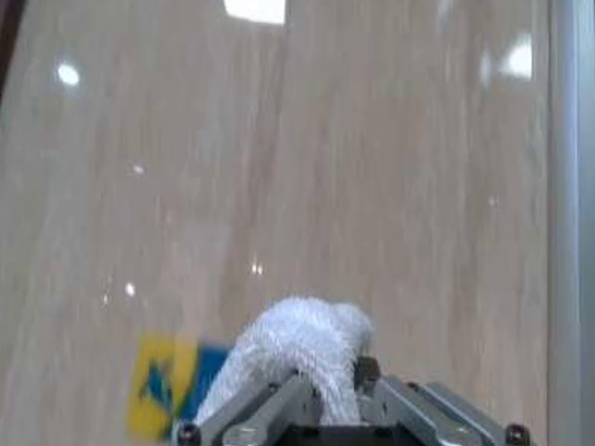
depth from camera for point 583,360
Answer: The estimated depth of point 583,360 from the camera is 39.0 cm.
Say how far point 226,131 is from point 591,282.
Answer: A straight line from point 226,131 to point 591,282 would be 32.7 cm long.
how far apart point 246,39 and point 583,360
Answer: The distance of point 246,39 from point 583,360 is about 36.0 cm.
From the camera, how far is point 591,282?
Answer: Point 591,282 appears at a camera distance of 40.0 cm.
Estimate depth: point 246,39.
Answer: From the lens, point 246,39 is about 46.9 cm away.
Guess how far point 226,131 is from the lens.
Answer: Point 226,131 appears at a camera distance of 45.2 cm.
the depth at point 53,440?
Answer: The range from the camera to point 53,440 is 39.9 cm.
Depth of point 299,401 from the viewer?
Answer: The estimated depth of point 299,401 from the camera is 15.6 cm.
